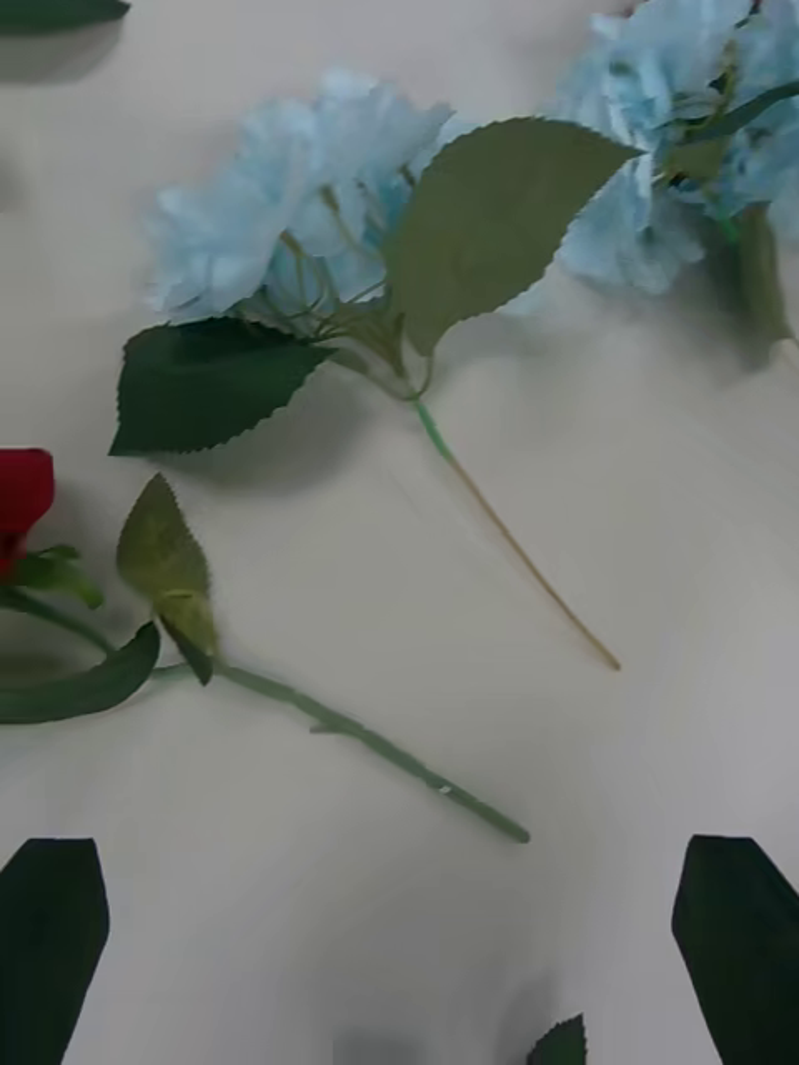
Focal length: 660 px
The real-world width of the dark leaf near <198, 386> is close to 73 millimetres.
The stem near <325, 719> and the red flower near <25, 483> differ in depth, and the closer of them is the red flower.
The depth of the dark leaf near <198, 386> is 245 millimetres.
